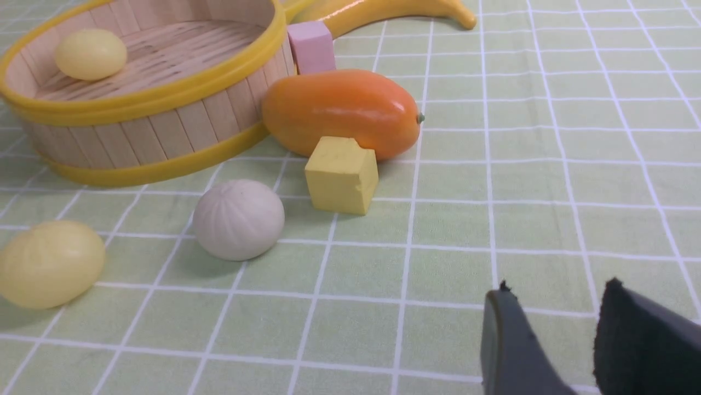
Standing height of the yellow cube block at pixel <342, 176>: 3.5 cm.
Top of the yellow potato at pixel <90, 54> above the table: 6.3 cm.
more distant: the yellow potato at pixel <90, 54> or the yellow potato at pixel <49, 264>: The yellow potato at pixel <90, 54>.
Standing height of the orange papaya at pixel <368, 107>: 5.7 cm.
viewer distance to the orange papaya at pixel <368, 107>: 30.6 cm.
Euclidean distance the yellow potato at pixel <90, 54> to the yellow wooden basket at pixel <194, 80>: 13.6 cm.
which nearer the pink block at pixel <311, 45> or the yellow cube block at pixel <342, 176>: The yellow cube block.
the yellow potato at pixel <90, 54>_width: 5.7 cm.
